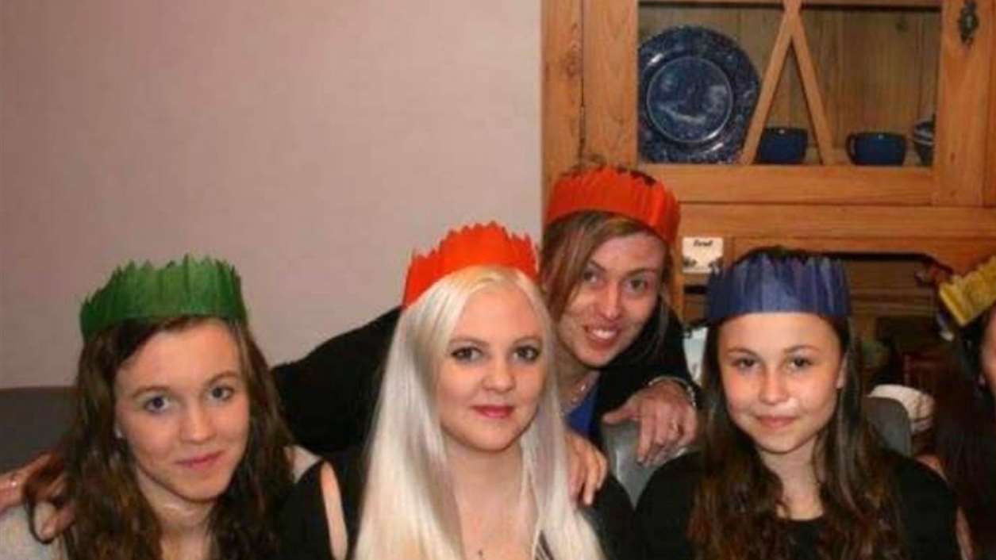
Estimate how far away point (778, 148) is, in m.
2.424
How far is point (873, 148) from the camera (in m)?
2.438
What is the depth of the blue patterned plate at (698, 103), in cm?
242.8
